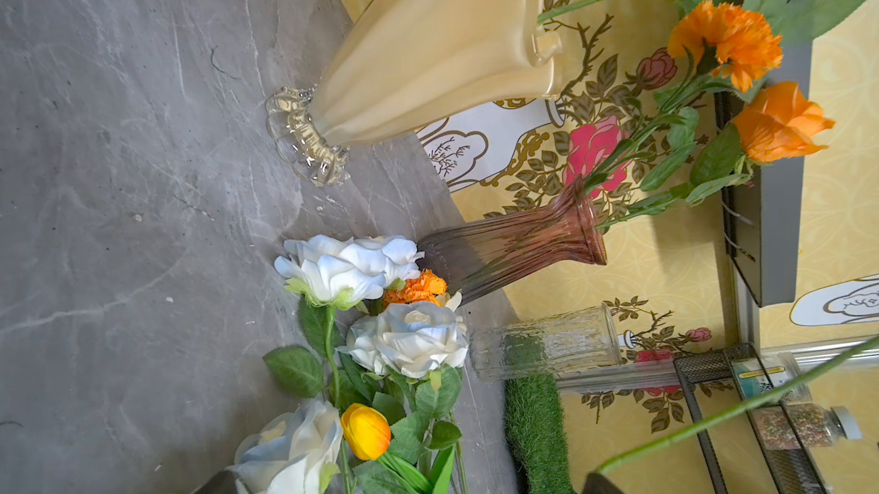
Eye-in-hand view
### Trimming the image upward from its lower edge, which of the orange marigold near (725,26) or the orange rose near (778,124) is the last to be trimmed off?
The orange marigold

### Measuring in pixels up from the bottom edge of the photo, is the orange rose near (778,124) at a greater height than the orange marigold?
No

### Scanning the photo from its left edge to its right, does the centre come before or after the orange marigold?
Before

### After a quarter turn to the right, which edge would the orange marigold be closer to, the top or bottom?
Bottom

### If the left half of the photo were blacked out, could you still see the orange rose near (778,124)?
Yes

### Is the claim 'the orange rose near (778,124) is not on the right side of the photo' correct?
No

